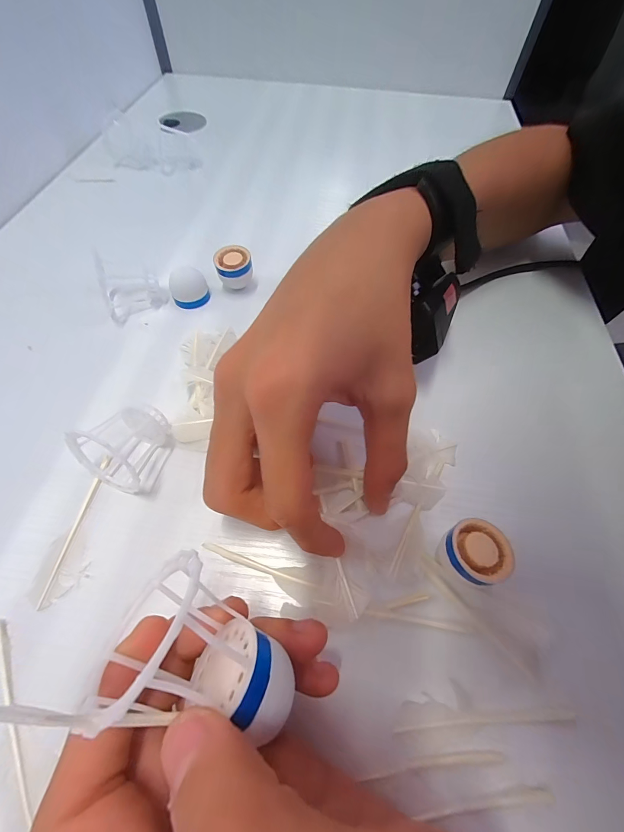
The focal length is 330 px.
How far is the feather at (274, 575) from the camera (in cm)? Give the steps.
Edges: (202, 544), (358, 616)
Real size ≈ 7.8 cm
Size in pixels = √((358 − 202)² + (616 − 544)²) = 172 px
Depth = focal length × real size / size in pixels = 330 × 7.8 / 172 = 15.0 cm
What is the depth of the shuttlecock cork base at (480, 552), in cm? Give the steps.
Edges: (436, 554), (514, 554)
Real size ≈ 3.5 cm
Size in pixels = 514 − 436 = 78 px
Depth = focal length × real size / size in pixels = 330 × 3.5 / 78 = 14.8 cm
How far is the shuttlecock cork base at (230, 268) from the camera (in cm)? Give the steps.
Edges: (233, 245), (233, 291)
Real size ≈ 3.4 cm
Size in pixels = 291 − 245 = 46 px
Depth = focal length × real size / size in pixels = 330 × 3.4 / 46 = 24.4 cm
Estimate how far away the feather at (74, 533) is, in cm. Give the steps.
Edges: (108, 457), (37, 610)
Real size ≈ 8.2 cm
Size in pixels = √((108 − 37)² + (610 − 457)²) = 169 px
Depth = focal length × real size / size in pixels = 330 × 8.2 / 169 = 16.0 cm
